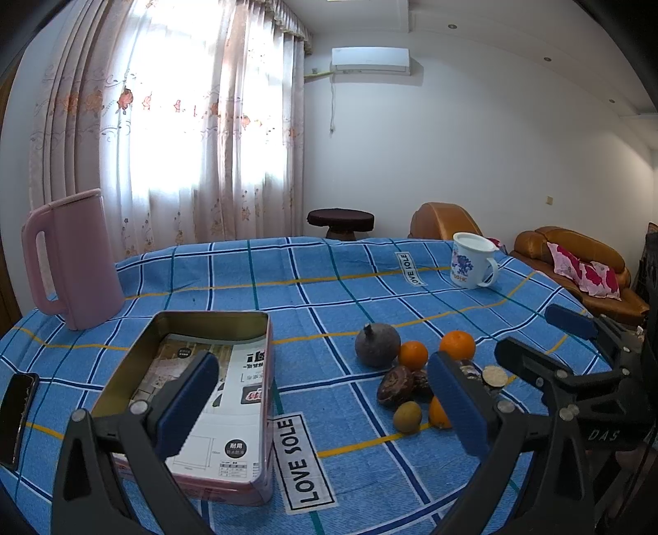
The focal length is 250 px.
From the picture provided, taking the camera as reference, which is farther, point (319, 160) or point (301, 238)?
point (319, 160)

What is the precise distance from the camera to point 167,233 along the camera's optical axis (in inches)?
42.75

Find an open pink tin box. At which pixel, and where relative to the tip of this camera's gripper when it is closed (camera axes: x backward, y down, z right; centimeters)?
(237, 414), offset (-6.6, 8.6, -7.6)

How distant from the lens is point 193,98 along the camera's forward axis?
0.947 metres

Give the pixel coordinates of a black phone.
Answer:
[19, 416]

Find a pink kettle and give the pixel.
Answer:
[70,259]

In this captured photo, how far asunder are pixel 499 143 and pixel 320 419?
2.896 m

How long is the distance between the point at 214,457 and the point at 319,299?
28.9cm

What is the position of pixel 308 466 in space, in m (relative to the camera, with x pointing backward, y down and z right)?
(-0.155, 0.142, -0.010)

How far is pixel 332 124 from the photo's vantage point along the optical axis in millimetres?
2252

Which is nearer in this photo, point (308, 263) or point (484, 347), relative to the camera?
point (484, 347)

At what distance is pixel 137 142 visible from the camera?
74.3cm

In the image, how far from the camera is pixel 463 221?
4.343 ft

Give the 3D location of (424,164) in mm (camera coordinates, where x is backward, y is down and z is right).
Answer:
(-2177, -1170, 1029)

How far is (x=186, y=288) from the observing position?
0.401 metres

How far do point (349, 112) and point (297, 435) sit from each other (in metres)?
2.743

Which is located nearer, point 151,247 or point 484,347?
point 484,347

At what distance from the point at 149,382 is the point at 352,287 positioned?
0.353 m

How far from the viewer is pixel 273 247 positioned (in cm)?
47.5

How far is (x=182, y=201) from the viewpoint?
1.134m
